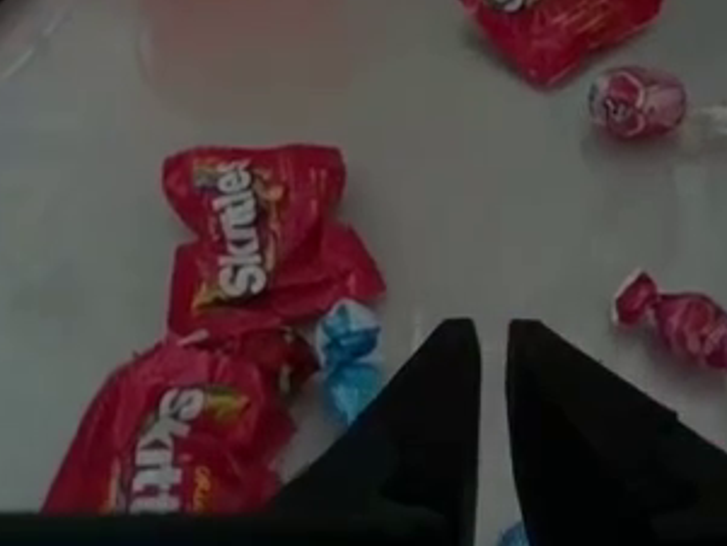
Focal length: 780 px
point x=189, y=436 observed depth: 8.1 in.
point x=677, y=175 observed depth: 10.7 in.
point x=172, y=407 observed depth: 8.3 in.
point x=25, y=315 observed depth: 10.3 in.
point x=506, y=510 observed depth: 8.0 in.
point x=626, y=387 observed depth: 3.2 in.
